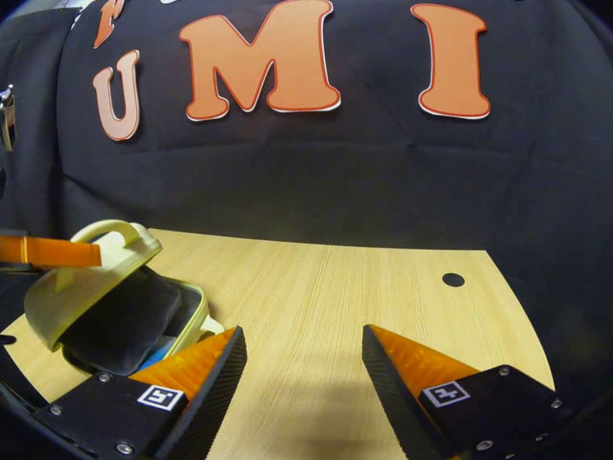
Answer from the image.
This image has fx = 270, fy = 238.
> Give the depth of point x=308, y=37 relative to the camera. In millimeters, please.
Approx. 382 mm
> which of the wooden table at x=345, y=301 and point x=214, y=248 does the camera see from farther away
Point x=214, y=248
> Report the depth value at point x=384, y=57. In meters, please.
Approx. 0.380 m
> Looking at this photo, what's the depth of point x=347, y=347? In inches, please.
Approx. 15.4 in
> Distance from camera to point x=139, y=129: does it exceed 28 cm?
Yep
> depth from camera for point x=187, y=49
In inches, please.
Approx. 17.1 in
